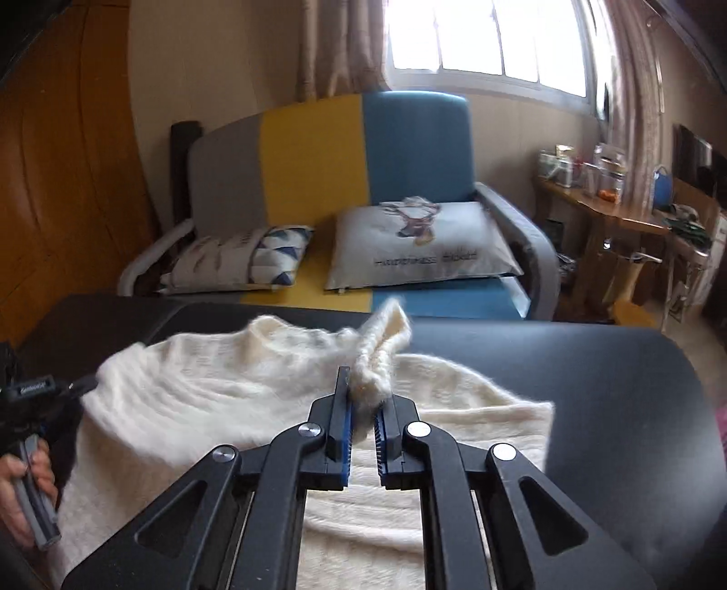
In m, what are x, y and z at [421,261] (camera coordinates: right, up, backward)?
(0.167, 0.110, -0.716)

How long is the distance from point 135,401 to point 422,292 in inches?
25.59

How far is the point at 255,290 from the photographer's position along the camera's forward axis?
2.585 ft

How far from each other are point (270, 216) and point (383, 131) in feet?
1.658

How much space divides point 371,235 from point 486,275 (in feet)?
1.102

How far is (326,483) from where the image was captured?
0.215ft

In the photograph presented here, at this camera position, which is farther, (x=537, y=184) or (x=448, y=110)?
(x=537, y=184)

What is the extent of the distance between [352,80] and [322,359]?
104.6 centimetres

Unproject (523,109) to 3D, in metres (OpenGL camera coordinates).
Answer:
(0.736, 0.865, -0.859)

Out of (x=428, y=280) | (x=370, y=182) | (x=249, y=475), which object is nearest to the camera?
(x=249, y=475)

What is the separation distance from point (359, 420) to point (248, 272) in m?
0.732

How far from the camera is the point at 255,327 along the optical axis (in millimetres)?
303

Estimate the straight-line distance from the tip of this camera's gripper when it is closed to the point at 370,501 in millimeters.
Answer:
101

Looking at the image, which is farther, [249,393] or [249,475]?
[249,393]

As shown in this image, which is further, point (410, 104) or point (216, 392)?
point (410, 104)

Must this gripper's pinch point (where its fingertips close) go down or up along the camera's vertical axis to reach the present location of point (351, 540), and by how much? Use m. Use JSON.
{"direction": "down", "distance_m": 0.126}

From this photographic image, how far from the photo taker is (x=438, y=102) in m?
0.744

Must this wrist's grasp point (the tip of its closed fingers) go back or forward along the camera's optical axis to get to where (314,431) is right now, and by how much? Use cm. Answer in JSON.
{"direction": "back", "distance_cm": 5.3}

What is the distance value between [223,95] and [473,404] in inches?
57.42

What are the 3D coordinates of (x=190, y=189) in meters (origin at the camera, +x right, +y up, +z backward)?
(-0.709, 0.482, -0.954)

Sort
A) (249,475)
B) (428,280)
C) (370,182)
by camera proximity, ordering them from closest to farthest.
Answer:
(249,475), (428,280), (370,182)

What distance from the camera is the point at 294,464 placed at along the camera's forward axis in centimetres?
6.2

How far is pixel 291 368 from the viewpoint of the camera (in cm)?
27.9

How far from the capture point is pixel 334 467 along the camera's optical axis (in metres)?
0.067

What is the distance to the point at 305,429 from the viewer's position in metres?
0.077

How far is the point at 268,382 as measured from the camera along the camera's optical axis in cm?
26.7

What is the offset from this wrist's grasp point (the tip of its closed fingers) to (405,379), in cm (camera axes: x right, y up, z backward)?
(4.3, -3.5, -12.6)
